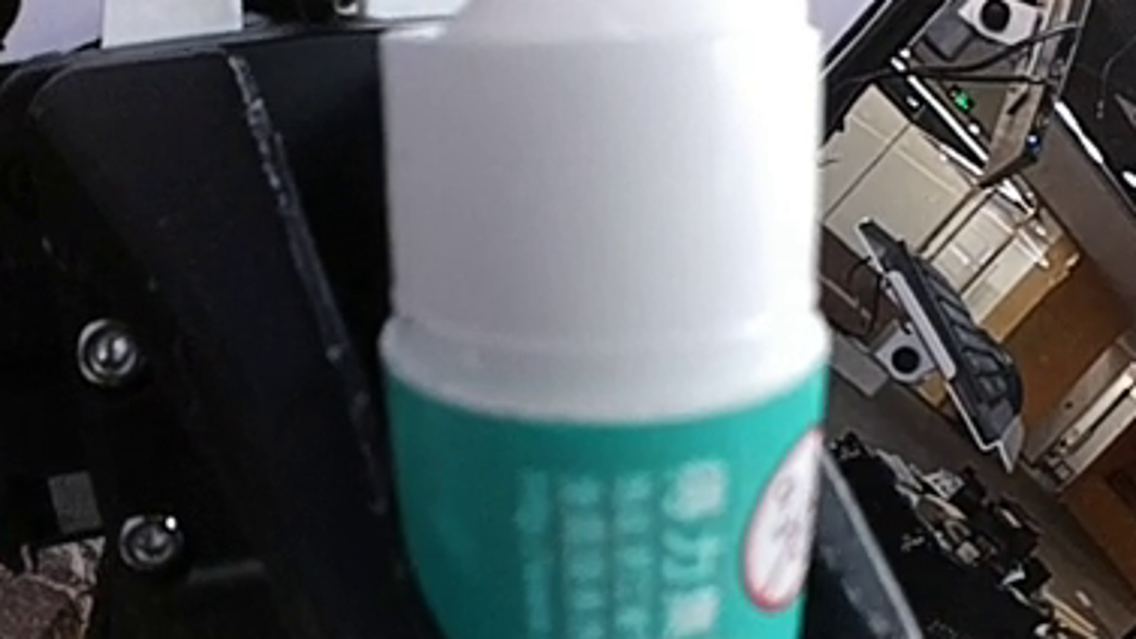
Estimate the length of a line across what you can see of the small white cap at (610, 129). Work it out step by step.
True size ~ 2.0 cm
Opposite edges: (387, 129), (818, 129)
Size in the image = 818 - 387 = 431 px
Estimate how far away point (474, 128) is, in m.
0.04
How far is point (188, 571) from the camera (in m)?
0.12
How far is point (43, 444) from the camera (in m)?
0.11
